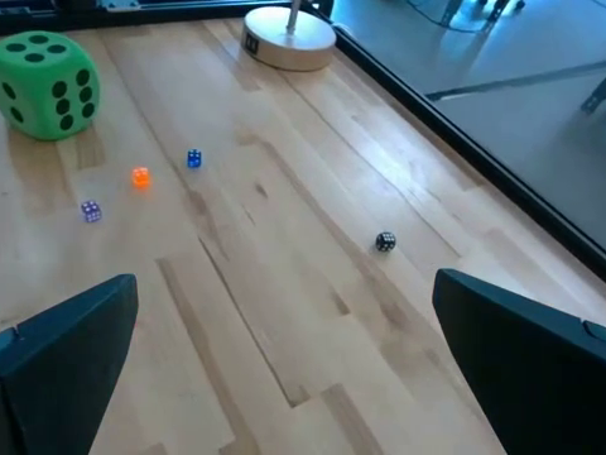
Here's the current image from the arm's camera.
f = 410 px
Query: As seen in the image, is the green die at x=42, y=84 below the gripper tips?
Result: No.
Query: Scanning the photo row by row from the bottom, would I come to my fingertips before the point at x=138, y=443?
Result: No.
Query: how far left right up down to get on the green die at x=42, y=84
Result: 8.2 inches to the left and 1.8 inches up.
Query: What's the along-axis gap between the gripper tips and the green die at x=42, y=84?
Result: 11.8 inches or so.
